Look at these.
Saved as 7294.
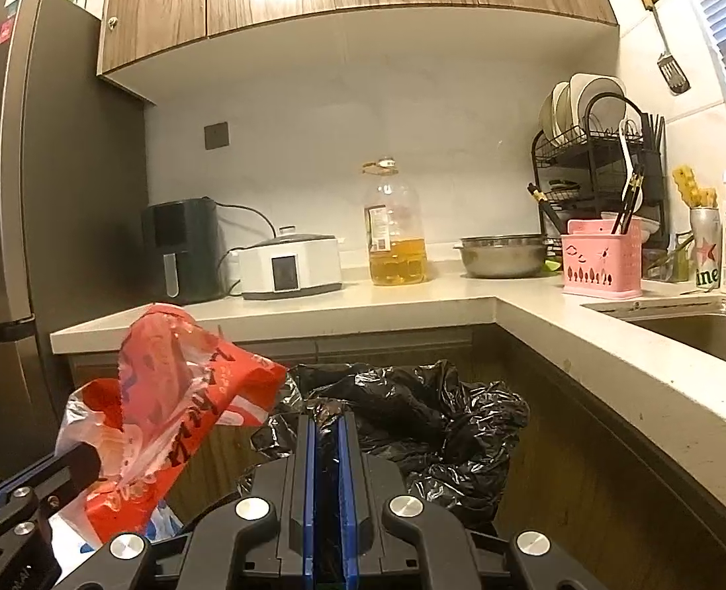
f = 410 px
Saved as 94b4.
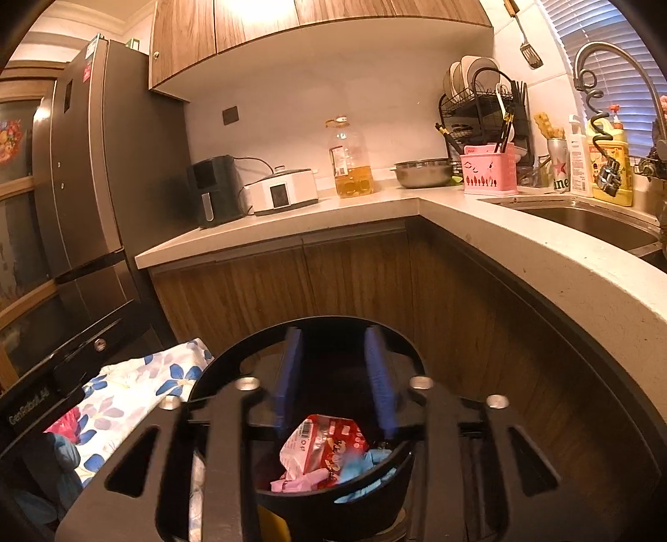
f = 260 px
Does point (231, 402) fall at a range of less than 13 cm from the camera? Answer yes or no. yes
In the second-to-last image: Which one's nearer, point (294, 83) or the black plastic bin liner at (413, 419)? the black plastic bin liner at (413, 419)
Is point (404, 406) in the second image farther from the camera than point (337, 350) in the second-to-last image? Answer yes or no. no
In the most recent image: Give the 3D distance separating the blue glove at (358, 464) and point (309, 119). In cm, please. 127.6 cm
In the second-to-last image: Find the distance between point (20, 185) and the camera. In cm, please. 65.9 cm
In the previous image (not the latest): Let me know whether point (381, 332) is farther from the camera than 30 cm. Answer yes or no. yes
